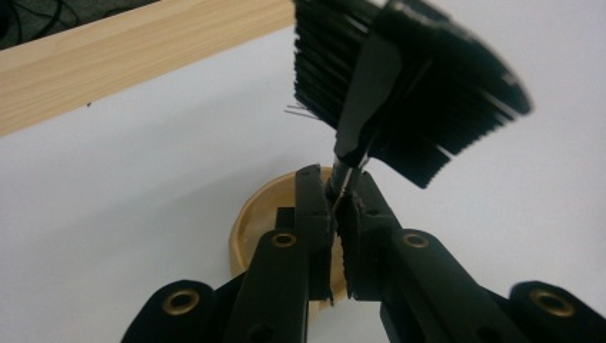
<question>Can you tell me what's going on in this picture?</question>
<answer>A black gripper is holding a black brush above a white surface, with a round tan object below and a strip of light wood along the edge.</answer>
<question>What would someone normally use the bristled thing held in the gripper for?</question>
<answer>Sweeping or brushing things clean</answer>
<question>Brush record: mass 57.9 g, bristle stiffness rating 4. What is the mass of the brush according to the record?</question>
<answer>The brush has a mass of 57.9 g.</answer>
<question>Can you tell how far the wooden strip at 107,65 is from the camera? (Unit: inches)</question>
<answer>11.0 in</answer>
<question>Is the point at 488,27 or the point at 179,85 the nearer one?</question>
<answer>the point at 179,85</answer>
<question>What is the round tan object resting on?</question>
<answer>A white surface</answer>
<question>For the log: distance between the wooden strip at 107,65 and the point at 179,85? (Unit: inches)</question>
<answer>3.2 in</answer>
